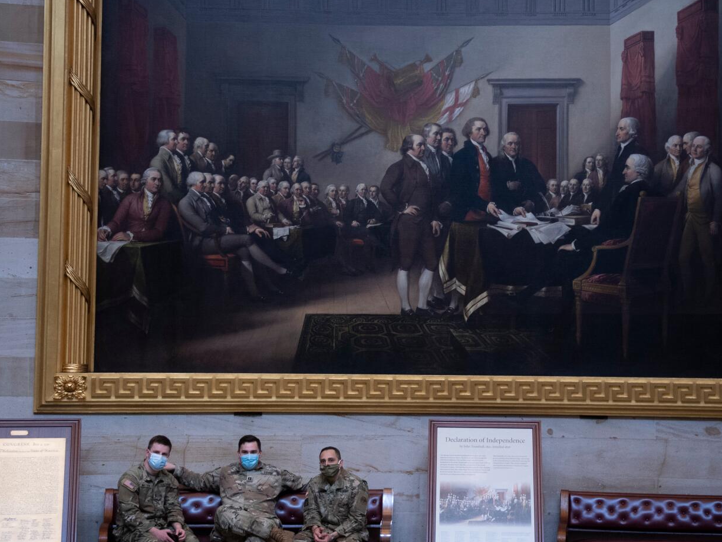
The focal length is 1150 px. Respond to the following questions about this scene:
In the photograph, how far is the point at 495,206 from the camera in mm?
9896

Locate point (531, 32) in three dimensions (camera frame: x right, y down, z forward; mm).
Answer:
(1483, -2074, 9921)

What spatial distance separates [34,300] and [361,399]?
288cm

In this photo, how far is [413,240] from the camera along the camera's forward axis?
9952mm

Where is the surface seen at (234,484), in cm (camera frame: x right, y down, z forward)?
(-102, 172, 929)

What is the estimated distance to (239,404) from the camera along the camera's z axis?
388 inches

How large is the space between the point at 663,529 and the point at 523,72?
407 cm

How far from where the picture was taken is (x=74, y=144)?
9797 mm

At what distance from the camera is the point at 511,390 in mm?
9744

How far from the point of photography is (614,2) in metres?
9.86

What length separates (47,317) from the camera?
9.74 meters

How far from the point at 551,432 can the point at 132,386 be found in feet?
11.7

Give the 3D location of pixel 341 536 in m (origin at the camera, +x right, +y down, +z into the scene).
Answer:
(-0.15, 2.10, 9.07)

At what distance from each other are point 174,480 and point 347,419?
155cm

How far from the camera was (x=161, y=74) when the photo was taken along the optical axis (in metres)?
9.97

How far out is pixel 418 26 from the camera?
10.0m

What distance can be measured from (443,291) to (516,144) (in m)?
1.42

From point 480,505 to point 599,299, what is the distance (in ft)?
6.66
